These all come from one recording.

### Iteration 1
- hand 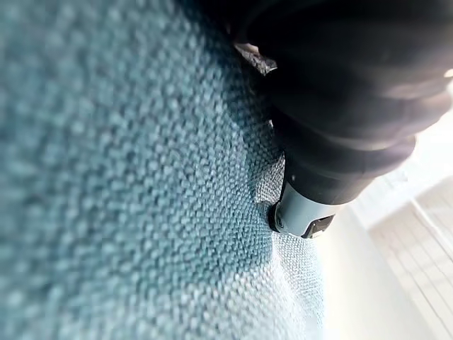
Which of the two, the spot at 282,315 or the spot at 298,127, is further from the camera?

The spot at 282,315.

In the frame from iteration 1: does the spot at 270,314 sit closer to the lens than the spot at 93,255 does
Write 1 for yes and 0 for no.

0

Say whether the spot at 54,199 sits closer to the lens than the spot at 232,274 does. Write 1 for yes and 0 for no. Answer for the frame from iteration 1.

1


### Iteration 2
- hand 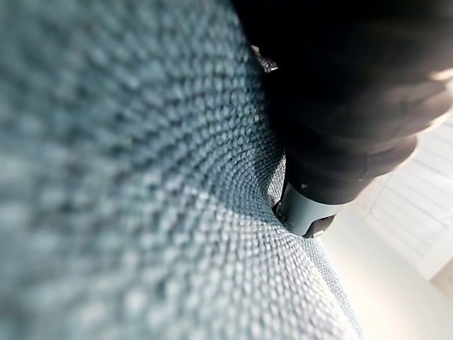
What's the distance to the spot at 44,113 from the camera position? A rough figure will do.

1 in.

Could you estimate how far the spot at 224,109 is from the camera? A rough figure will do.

2 in.

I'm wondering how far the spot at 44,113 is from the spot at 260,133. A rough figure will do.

2 in.

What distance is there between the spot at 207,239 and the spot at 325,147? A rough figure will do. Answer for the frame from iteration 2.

2 in.

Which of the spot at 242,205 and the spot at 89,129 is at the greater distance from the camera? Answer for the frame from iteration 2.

The spot at 242,205.

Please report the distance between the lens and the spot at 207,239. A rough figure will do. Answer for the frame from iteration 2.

2 in.

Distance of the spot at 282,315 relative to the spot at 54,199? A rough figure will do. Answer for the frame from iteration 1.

4 in.

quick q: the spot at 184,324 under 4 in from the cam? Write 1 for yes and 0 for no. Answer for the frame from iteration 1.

1

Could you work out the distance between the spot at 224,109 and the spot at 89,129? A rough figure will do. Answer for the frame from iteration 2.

1 in.

